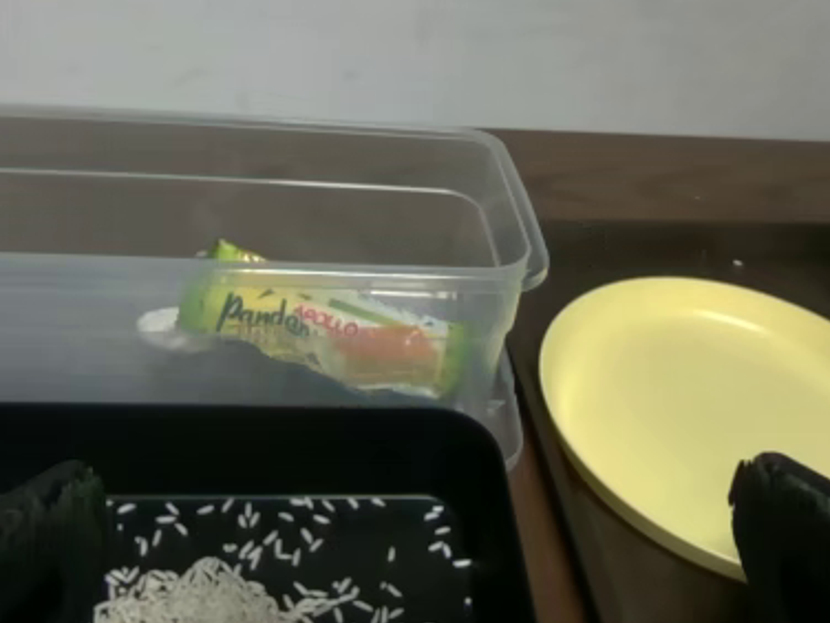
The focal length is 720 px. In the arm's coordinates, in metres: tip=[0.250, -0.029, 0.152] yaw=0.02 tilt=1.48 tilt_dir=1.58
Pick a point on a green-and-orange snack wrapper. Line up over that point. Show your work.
Green-and-orange snack wrapper: at (336, 330)
Spot straight below the gripper: below the image
Error right in the image: about -0.019 m
Error up in the image: about 0.144 m
Image right, in the arm's axes = (cos(yaw), sin(yaw)) = (cos(0.02), sin(0.02)) = (1.000, 0.020)
Image up, in the arm's axes = (-sin(yaw), cos(yaw)) = (-0.020, 1.000)
Move = error right * image right + error up * image up = -0.019 * (1.000, 0.020) + 0.144 * (-0.020, 1.000) = (-0.022, 0.144) m
New position = tip + move = (0.250, -0.029) + (-0.022, 0.144) = (0.228, 0.115) m
Length of the move = sqrt((-0.022)^2 + 0.144^2) = 0.146 m
Already lined up (within 0.02 m)? 0.146 >= 0.02, so no
